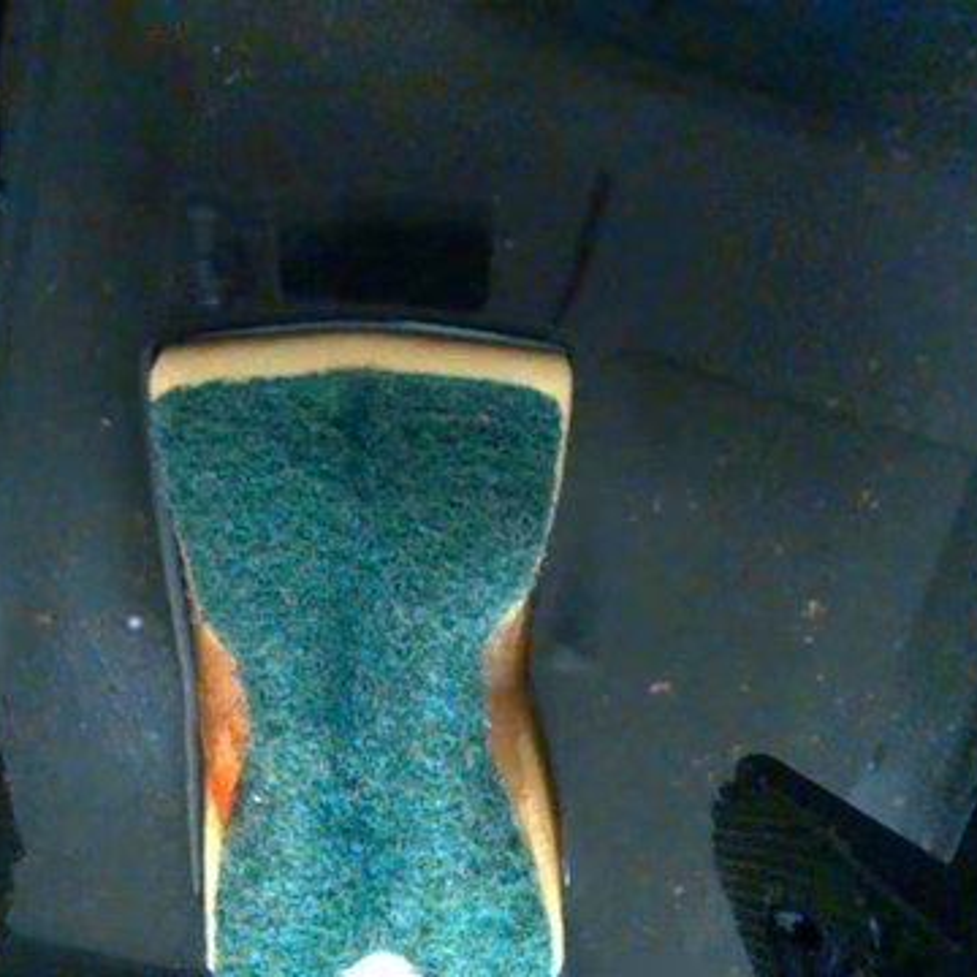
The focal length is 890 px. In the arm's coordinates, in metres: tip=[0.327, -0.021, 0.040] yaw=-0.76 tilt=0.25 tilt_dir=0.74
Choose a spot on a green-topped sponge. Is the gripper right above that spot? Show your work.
Green-topped sponge: pixel (362, 652)
Where the gripper would land: (357, 722)
Gap right in the image: about 0.001 m
Gap up in the image: about 0.009 m
Image right, in the arm's axes = (cos(yaw), sin(yaw)) = (cos(-0.76), sin(-0.76)) = (0.725, -0.689)
Image up, in the arm's axes = (-sin(yaw), cos(yaw)) = (0.689, 0.725)
Move = gap right * image right + gap up * image up = 0.001 * (0.725, -0.689) + 0.009 * (0.689, 0.725) = (0.007, 0.006) m
Target = tip + move = (0.327, -0.021) + (0.007, 0.006) = (0.334, -0.015) m
Distance to move = sqrt(0.007^2 + 0.006^2) = 0.009 m
Lined up (within 0.02 m)? 0.009 < 0.02, so yes
